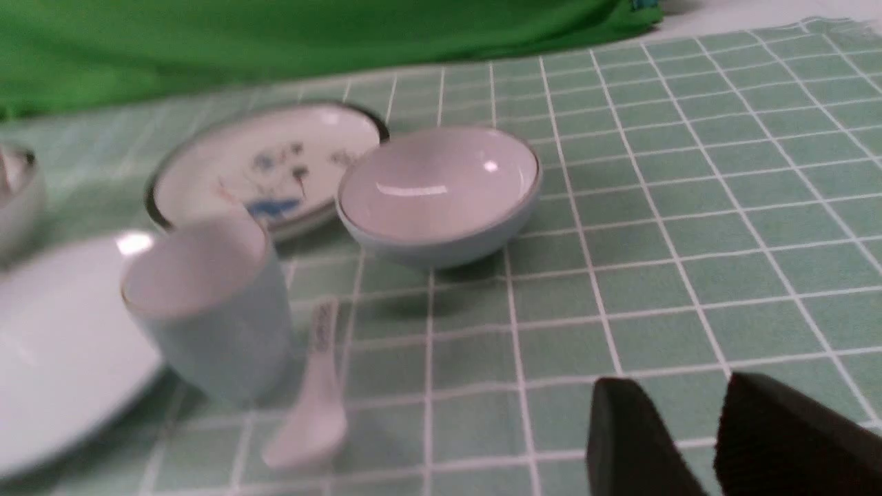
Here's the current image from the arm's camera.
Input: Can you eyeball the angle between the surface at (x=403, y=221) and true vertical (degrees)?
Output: approximately 39 degrees
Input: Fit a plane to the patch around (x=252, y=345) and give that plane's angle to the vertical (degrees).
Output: approximately 14 degrees
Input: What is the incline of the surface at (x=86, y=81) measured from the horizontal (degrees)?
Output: approximately 85 degrees
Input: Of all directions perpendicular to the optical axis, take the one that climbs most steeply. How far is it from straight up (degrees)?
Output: approximately 37 degrees
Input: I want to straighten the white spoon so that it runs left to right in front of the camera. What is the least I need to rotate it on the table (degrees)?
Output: approximately 78 degrees
